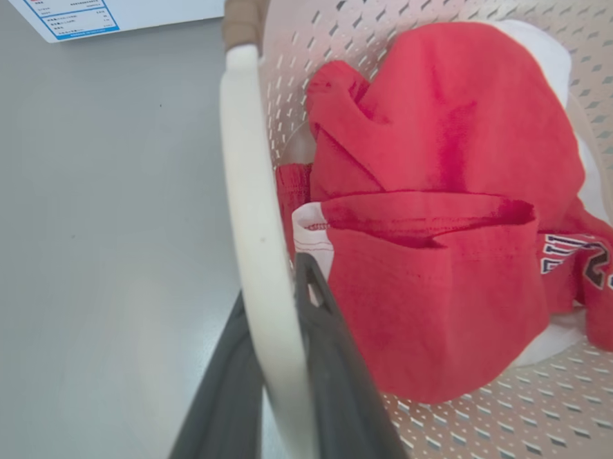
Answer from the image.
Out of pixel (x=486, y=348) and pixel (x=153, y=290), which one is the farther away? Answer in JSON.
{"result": "pixel (x=153, y=290)"}

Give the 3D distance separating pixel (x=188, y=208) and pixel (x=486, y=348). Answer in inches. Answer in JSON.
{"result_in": 7.5}

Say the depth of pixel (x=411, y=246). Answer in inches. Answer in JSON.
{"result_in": 6.4}

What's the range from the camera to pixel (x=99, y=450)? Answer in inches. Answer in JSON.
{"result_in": 8.2}

